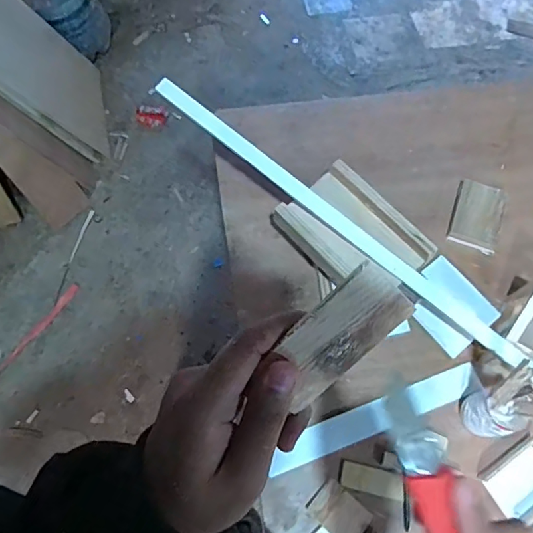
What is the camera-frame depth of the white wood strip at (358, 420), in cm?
71.3
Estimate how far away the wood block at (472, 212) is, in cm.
83.2
